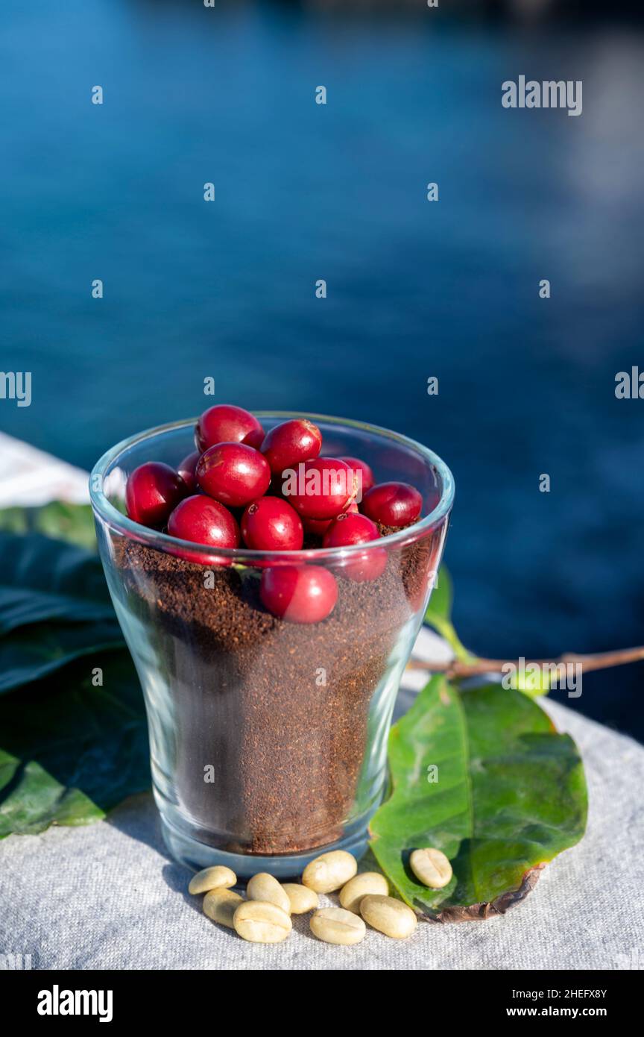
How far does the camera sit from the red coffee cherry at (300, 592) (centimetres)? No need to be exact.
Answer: Roughly 30 cm.
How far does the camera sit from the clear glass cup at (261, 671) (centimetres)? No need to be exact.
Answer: Roughly 31 cm.
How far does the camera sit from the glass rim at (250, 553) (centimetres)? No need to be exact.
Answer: Roughly 29 cm.
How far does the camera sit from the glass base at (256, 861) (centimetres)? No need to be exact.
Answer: Roughly 33 cm.
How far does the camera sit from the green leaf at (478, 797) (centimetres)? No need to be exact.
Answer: Roughly 35 cm.
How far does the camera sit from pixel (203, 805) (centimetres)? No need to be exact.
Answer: Roughly 33 cm.
